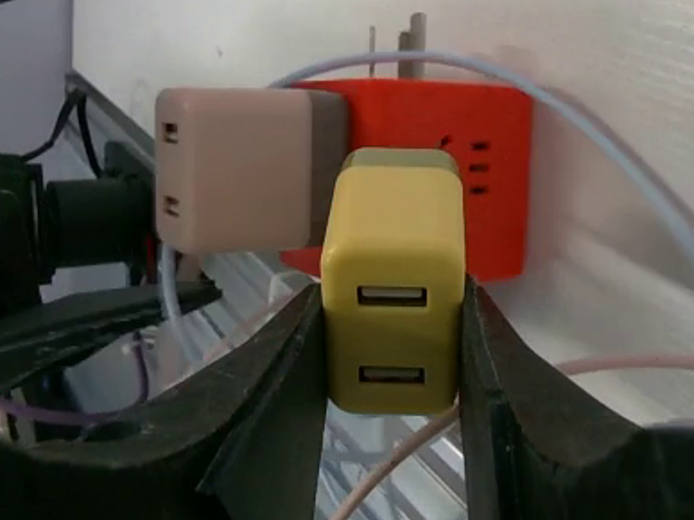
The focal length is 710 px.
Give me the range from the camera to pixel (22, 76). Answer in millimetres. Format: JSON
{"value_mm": 737}

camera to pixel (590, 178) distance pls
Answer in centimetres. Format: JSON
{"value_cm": 19.3}

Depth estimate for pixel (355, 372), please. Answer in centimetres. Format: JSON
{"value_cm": 9.8}

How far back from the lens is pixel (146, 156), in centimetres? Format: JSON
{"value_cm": 54.5}

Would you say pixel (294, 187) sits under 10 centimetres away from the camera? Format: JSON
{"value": false}

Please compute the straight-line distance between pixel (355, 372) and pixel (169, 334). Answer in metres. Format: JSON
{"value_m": 0.447}

